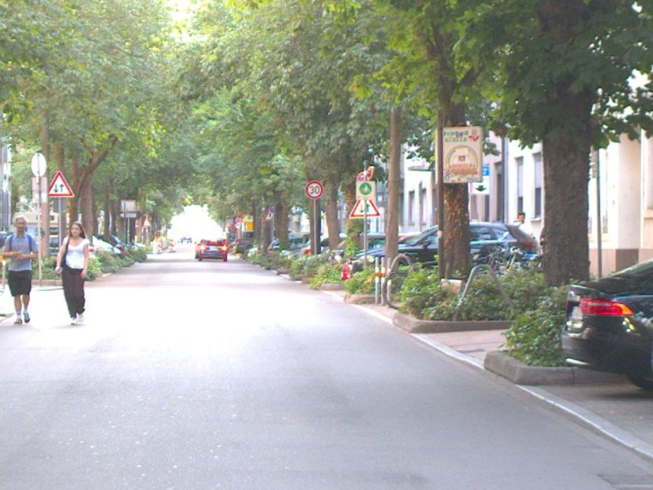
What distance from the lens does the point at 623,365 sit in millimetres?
21911

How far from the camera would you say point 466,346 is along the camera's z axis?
1322 inches

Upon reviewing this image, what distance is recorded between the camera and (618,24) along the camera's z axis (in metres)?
24.4

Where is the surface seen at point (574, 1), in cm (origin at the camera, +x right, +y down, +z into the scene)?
(264, -257, 2591)

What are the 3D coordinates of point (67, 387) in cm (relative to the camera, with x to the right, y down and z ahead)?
(-270, 148, 2517)

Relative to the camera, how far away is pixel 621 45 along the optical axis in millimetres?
22841

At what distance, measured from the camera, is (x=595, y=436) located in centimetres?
1991

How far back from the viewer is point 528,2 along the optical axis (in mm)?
26803

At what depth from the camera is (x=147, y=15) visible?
222 feet

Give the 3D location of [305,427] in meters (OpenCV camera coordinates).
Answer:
(-0.17, 1.51, 20.13)

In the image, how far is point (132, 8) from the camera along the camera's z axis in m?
66.4

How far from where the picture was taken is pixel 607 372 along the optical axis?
2186 centimetres
